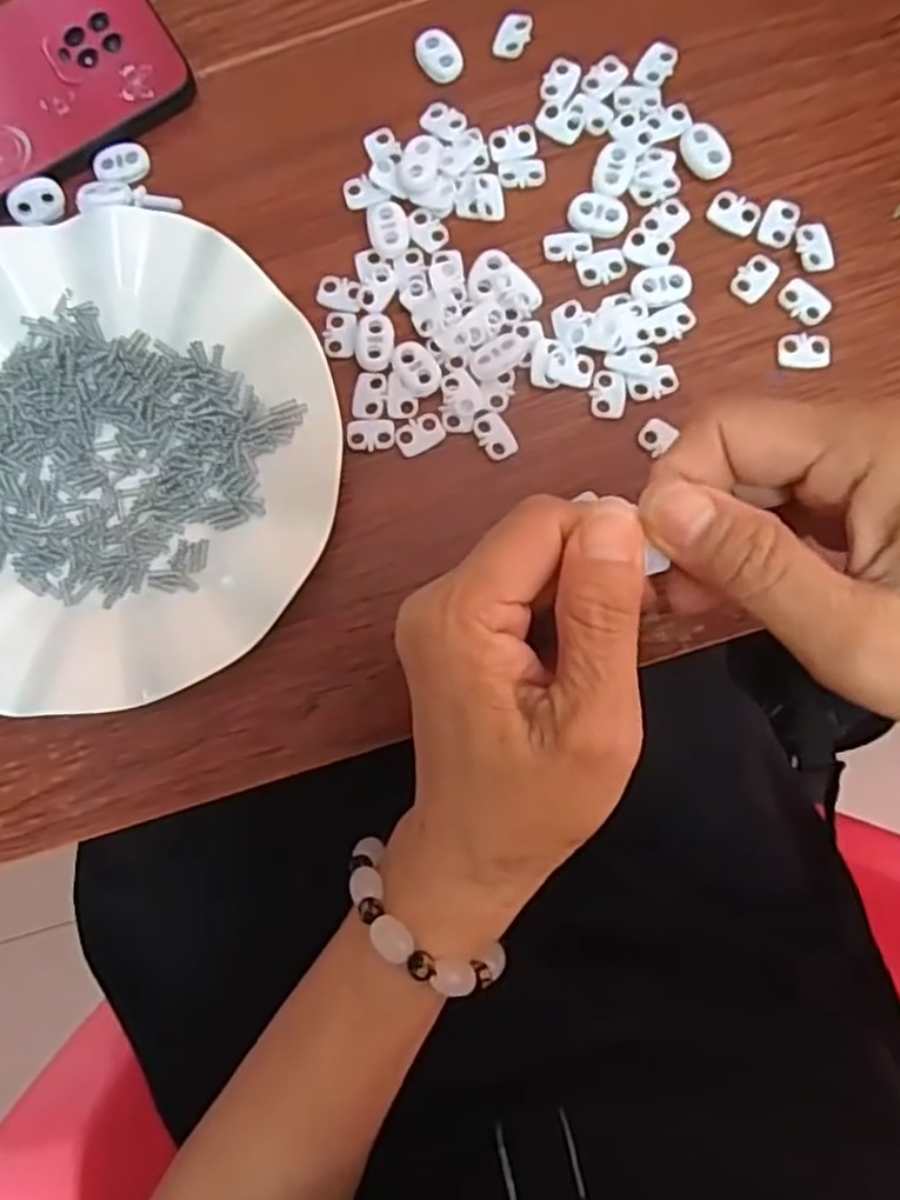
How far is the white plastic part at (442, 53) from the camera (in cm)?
32.6
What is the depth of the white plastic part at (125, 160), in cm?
32.9
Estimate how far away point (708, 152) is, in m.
0.311
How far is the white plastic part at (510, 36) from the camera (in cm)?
32.4
